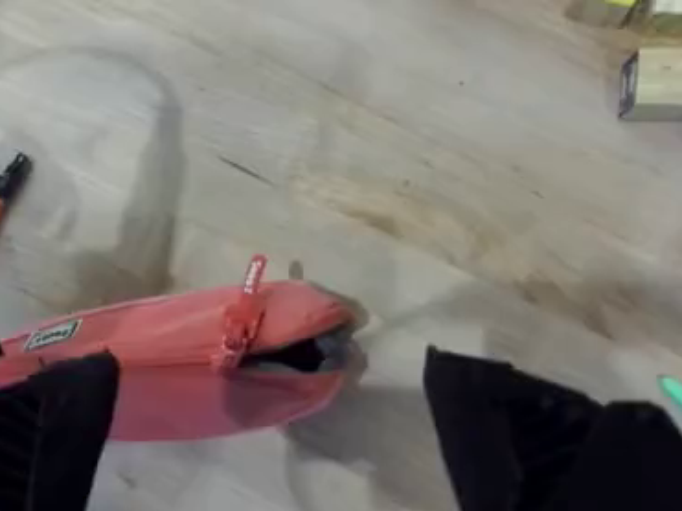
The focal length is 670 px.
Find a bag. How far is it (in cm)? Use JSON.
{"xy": [232, 352], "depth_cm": 31.9}
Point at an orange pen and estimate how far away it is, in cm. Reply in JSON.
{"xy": [4, 190], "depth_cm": 44.4}
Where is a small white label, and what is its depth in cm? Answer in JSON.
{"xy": [57, 333], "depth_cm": 39.7}
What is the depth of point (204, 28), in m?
0.42
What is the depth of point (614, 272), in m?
0.37
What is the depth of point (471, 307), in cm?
38.9
